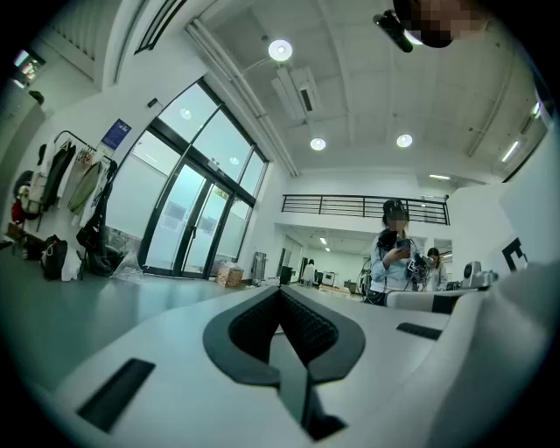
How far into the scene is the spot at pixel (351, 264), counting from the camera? Approx. 7115 millimeters
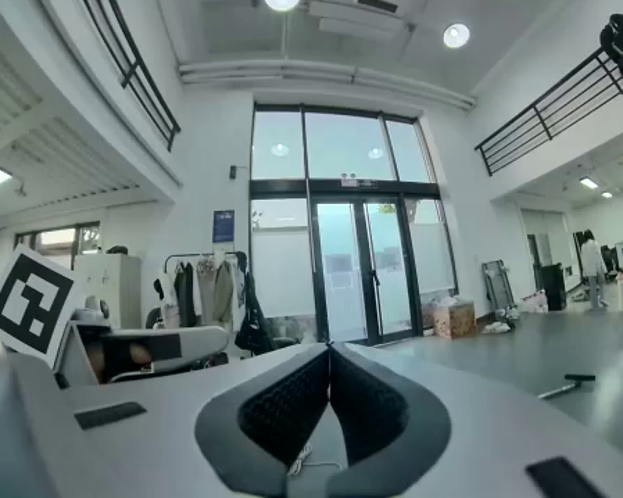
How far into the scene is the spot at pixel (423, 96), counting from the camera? Approx. 3580 millimeters
